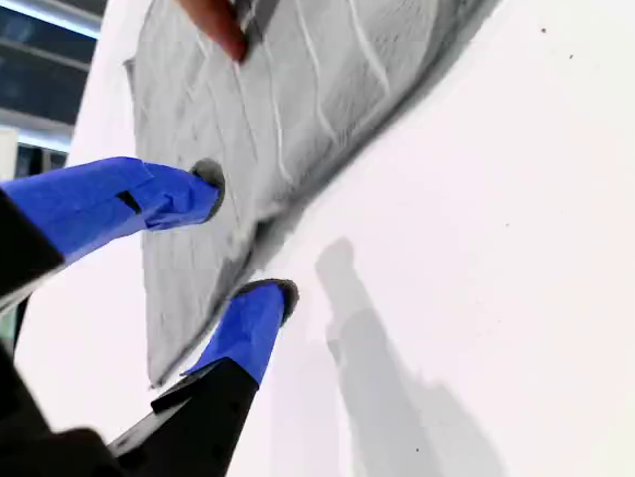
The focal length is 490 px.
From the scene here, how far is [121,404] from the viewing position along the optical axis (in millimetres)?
305

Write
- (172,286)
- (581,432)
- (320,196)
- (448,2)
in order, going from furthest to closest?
(172,286) → (320,196) → (448,2) → (581,432)

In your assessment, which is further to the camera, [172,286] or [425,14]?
[172,286]

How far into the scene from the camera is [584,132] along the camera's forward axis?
9.5 centimetres

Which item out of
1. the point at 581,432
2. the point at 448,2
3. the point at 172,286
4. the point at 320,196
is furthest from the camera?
the point at 172,286

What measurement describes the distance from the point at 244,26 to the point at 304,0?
46 millimetres

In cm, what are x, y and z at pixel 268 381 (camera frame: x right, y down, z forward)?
(-1.7, 5.1, 17.6)

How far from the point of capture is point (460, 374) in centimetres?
11.0

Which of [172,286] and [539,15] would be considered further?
[172,286]

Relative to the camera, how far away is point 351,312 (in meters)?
0.144

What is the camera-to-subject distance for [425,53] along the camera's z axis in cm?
12.7

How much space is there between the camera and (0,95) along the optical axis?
6.035ft

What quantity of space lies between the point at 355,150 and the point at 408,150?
0.078ft

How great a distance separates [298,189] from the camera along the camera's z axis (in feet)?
0.561

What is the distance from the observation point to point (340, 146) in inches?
6.05

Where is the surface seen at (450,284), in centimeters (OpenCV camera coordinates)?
(3.1, 1.1, 11.5)

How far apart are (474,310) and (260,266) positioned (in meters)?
0.101

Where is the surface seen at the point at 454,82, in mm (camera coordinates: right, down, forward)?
(34, -39, 124)

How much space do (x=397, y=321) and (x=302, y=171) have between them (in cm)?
6.4

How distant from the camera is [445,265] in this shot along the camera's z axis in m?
0.118

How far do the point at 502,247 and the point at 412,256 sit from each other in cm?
2.6

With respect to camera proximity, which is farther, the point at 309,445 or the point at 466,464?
the point at 309,445

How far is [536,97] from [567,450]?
6.9 centimetres
